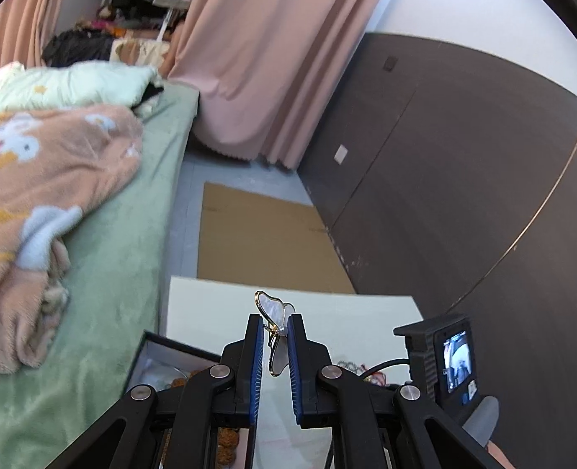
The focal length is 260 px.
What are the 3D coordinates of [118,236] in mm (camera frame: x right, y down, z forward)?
(-232, -2, 299)

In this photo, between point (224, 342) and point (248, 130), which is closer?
point (224, 342)

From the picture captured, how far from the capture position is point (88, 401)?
0.138m

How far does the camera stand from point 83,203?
262 millimetres

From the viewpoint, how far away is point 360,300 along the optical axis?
0.401 metres

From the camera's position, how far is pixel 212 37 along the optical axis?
1.051 m

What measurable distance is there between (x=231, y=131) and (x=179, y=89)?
0.434 m

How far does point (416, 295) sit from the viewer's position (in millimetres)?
816

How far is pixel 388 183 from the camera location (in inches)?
40.84

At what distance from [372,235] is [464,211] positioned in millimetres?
447

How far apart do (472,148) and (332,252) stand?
0.821m

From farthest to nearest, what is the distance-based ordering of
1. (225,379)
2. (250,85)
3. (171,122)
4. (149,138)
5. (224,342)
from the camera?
1. (250,85)
2. (171,122)
3. (149,138)
4. (224,342)
5. (225,379)

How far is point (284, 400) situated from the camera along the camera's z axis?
23.1 centimetres

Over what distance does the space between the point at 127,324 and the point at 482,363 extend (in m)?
0.843

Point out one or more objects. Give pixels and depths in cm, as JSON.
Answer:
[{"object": "green sheet", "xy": [104, 257], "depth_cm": 26.3}, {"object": "white table", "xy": [209, 299], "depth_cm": 29.0}, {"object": "gold-rimmed white butterfly ornament", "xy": [272, 311], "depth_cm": 14.1}, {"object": "open black jewelry box", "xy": [146, 353], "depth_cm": 17.8}, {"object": "dark wall panel", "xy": [460, 173], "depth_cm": 72.2}]

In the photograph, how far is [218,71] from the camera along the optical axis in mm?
1211

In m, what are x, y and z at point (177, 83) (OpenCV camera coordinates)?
(-0.561, -0.805, 1.091)

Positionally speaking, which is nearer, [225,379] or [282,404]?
[225,379]
